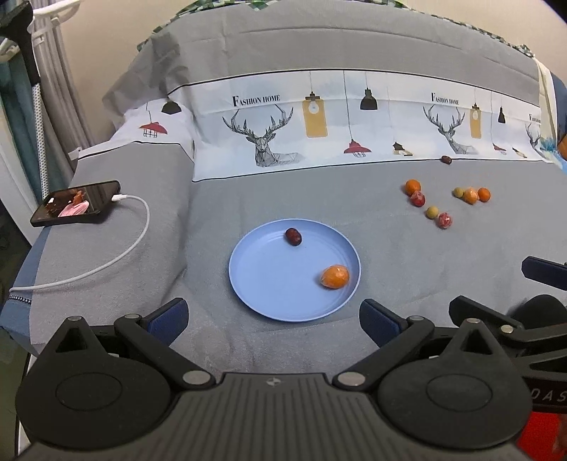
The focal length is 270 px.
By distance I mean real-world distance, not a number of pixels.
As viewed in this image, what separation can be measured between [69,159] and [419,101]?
3.713ft

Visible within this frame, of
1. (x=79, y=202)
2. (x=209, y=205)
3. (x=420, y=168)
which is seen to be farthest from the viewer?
(x=420, y=168)

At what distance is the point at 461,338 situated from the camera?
7.0 centimetres

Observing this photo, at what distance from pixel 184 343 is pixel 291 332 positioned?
0.14m

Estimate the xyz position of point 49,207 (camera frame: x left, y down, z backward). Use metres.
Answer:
(0.346, -0.045, -0.291)

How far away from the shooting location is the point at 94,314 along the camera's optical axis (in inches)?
8.42

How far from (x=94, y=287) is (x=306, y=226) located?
343 millimetres

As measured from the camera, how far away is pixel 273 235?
17.92 inches

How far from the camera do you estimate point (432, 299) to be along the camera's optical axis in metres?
0.35

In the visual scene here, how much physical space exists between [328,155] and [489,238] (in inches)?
17.61

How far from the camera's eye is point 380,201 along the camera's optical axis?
0.52 m

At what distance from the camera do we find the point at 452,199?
513 millimetres

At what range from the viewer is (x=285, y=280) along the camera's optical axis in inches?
15.56

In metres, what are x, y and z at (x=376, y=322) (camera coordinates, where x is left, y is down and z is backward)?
(-0.049, 0.041, -0.116)

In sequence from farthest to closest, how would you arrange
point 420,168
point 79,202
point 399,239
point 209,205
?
1. point 420,168
2. point 209,205
3. point 399,239
4. point 79,202

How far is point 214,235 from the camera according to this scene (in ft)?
1.56

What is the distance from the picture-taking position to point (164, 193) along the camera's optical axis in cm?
38.9

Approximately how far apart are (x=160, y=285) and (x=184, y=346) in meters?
0.08

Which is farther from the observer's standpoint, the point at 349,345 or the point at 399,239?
the point at 399,239

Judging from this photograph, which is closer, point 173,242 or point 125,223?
point 125,223

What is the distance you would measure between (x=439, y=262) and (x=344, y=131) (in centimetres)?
45.9

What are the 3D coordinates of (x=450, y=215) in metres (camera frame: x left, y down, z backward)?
(-0.377, -0.047, -0.477)

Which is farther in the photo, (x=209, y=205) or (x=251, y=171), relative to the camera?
(x=251, y=171)
